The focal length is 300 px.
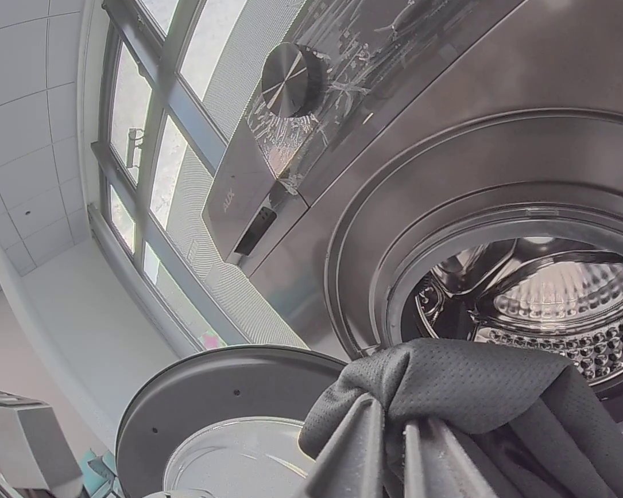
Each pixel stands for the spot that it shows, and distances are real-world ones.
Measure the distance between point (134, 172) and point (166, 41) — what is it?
133.7 cm

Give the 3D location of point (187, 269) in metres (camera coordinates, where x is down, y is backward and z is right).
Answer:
(0.196, -2.784, -1.163)

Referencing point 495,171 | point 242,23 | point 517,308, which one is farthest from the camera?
point 242,23

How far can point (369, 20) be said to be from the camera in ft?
0.54

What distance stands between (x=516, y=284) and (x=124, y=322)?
4105 mm

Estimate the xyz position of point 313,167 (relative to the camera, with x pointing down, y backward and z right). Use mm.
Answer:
(-72, -260, 1)

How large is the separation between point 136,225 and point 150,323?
1315mm

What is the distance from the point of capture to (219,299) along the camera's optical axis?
2.73 m

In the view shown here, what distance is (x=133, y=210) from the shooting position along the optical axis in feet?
9.27

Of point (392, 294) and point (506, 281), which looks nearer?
point (392, 294)

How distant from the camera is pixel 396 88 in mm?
180

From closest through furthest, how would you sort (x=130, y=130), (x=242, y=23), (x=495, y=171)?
(x=495, y=171) < (x=242, y=23) < (x=130, y=130)

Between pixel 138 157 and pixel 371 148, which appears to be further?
pixel 138 157

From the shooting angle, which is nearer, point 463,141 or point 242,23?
point 463,141

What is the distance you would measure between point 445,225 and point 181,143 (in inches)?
76.24

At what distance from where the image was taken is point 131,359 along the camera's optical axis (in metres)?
3.33

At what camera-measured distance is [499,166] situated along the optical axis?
0.17 m

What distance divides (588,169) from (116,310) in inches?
169.71

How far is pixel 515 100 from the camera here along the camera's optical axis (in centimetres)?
13.8

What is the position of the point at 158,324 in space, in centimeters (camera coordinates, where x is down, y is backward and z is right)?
(91.3, -355.0, -190.5)

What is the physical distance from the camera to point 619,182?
120 mm

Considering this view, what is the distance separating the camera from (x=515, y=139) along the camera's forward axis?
0.15 m

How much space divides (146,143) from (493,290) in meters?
2.42
